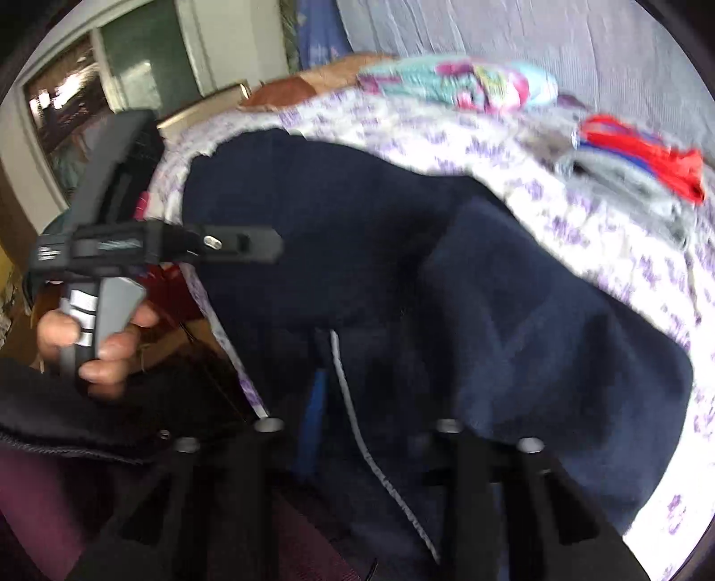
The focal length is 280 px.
Q1. Compute the norm of the vector from pixel (482,373) to pixel (304,169). Measure in millimeters. Tell me briefly.
A1. Estimated: 229 millimetres.

Q2. Does pixel (276,471) fall at a range of less than 100 millimetres from the camera?
A2. yes

Q3. What's nearer the camera in this picture, pixel (304,169) or pixel (566,149)? Tell me briefly.
A3. Pixel (304,169), it seems.

